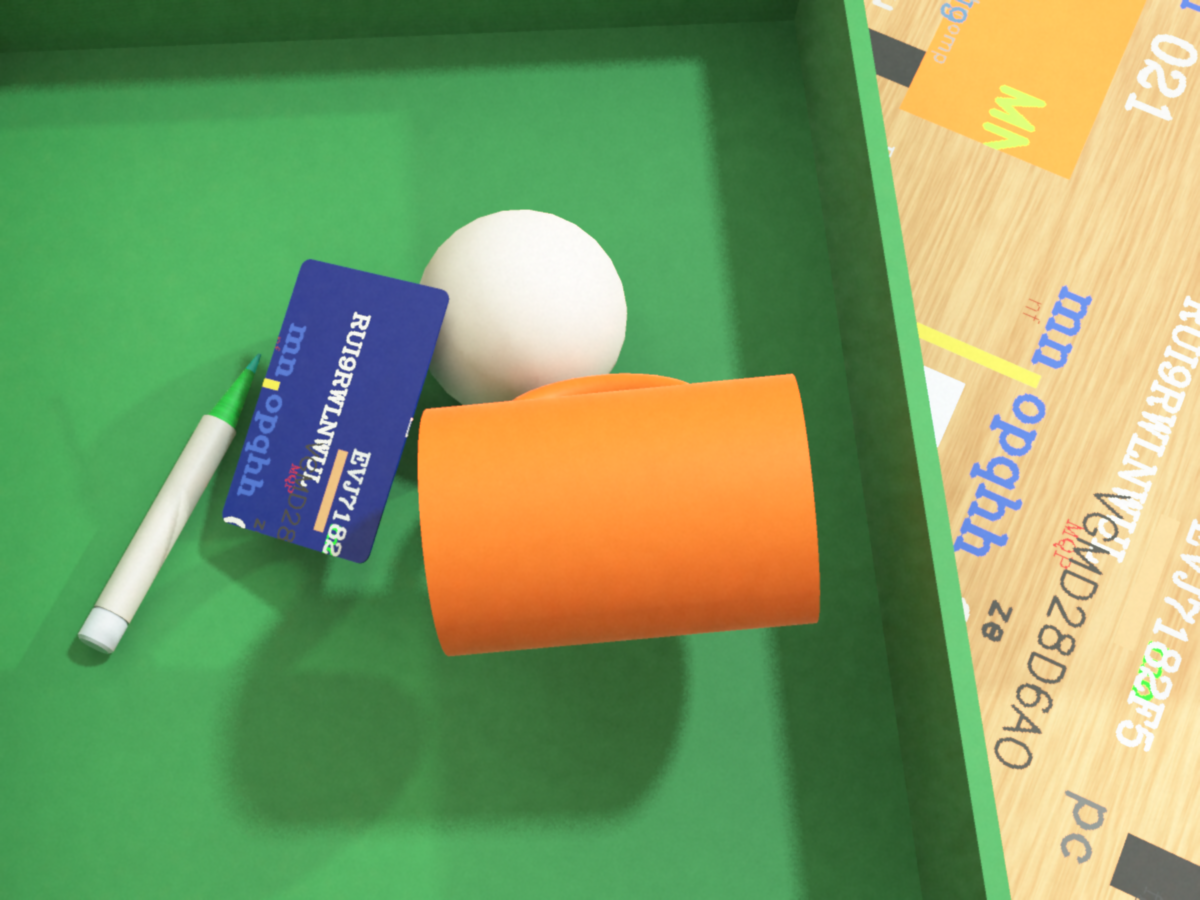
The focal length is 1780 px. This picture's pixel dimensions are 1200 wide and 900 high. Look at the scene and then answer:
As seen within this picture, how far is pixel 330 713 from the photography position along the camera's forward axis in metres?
0.544

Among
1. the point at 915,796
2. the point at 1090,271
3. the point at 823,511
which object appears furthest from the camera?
the point at 1090,271

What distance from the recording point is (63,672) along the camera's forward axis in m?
0.546

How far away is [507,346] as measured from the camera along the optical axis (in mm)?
531

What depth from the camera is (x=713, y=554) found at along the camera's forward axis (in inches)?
17.76

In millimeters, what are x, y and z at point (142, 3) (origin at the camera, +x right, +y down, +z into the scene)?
(-157, -153, 610)

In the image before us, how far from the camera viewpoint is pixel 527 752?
1.780 feet

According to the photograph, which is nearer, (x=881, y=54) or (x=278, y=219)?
(x=278, y=219)

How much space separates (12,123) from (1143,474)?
404 millimetres

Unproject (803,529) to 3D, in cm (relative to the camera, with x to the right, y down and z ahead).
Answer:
(5.1, 2.0, 44.9)

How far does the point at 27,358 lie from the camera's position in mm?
585

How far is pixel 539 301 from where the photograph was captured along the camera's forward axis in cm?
52.9

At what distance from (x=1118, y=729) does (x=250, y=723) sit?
0.269 meters

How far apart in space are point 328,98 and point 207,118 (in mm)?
43

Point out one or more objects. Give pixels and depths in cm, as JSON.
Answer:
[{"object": "marker", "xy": [166, 518], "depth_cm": 55.4}, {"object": "mug", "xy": [618, 513], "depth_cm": 45.0}]

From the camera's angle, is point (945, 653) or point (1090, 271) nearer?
point (945, 653)

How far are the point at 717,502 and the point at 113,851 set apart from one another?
0.712ft

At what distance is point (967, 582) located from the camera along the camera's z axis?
22.55 inches
